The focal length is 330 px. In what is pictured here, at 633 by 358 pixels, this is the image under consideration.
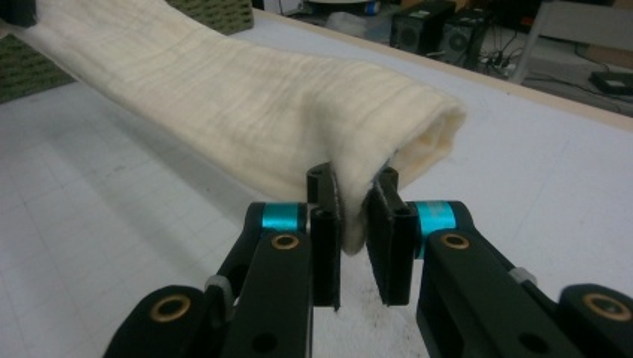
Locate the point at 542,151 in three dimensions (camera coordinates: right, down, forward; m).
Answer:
(0.192, -0.023, 0.272)

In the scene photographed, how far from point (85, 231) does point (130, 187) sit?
4.5 centimetres

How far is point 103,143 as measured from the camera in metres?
0.290

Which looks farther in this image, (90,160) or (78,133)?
(78,133)

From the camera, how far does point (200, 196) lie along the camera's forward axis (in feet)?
0.783

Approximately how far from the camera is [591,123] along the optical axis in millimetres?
305

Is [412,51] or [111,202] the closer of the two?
[111,202]

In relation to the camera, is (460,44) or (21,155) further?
(460,44)

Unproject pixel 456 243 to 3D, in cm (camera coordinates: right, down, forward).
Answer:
(3.0, 1.4, 6.9)

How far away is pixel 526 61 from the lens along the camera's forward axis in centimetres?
158.4

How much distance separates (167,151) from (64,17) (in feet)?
0.372

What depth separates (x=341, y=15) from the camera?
104.14 inches

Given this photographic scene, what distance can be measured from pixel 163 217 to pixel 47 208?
0.291 feet

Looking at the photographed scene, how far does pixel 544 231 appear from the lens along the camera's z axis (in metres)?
0.210

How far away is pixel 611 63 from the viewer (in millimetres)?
1870

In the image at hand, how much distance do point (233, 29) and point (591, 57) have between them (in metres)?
2.389

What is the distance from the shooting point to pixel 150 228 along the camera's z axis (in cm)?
21.6

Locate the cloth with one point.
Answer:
[247, 112]
